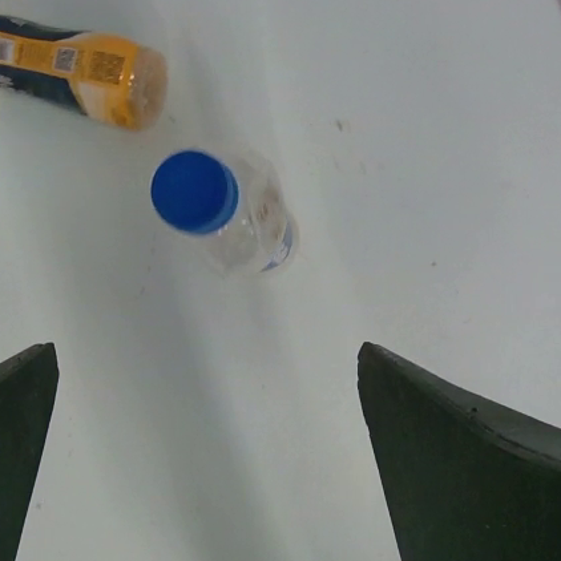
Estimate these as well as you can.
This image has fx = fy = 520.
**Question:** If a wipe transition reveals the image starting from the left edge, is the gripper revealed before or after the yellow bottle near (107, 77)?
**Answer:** after

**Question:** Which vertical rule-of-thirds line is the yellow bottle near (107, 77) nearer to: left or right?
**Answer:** left

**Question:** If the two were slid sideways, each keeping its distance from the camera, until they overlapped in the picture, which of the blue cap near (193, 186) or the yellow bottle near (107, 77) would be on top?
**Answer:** the blue cap

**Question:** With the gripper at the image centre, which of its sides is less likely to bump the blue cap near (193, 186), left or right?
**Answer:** right

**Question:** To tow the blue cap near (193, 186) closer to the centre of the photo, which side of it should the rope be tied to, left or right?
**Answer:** right

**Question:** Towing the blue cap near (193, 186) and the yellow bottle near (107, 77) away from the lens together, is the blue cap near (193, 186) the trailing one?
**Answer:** yes

